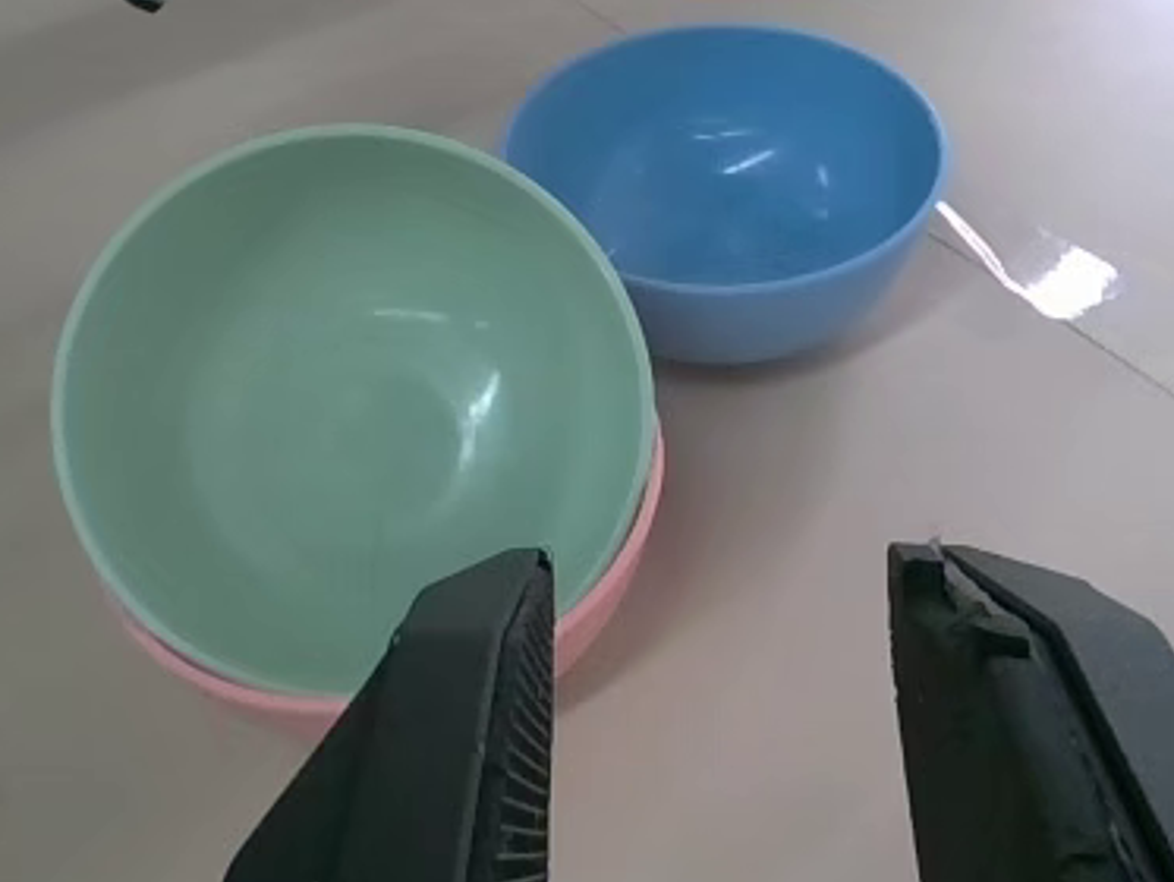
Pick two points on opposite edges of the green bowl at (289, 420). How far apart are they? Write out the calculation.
Physical size: about 12.6 cm
Opposite edges: (67, 507), (621, 292)
Apparent size = sqrt((621 - 67)^2 + (507 - 292)^2) = 594 px
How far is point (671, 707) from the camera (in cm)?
30.8
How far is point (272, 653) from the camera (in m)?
0.262
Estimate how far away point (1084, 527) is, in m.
0.333
